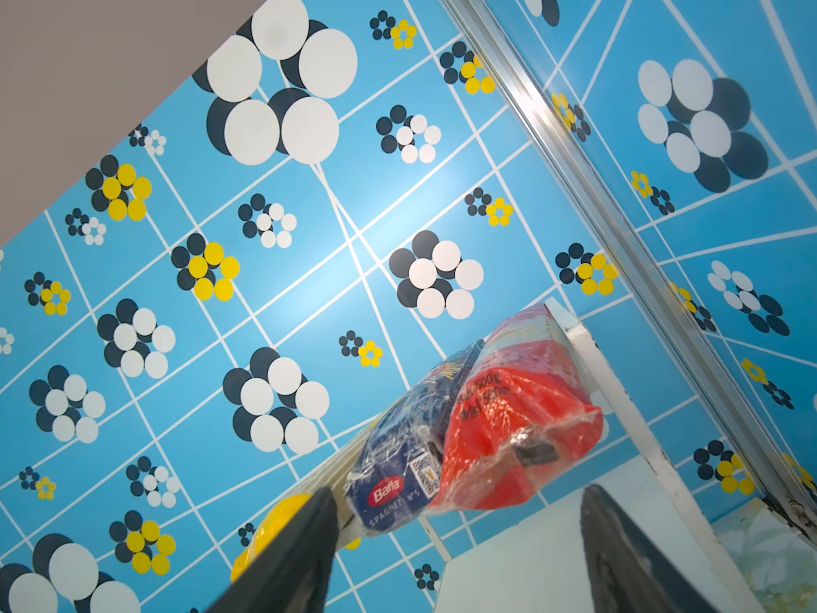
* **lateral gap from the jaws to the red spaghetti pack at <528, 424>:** 2.8 centimetres right
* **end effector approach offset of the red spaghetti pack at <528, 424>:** 3.7 centimetres
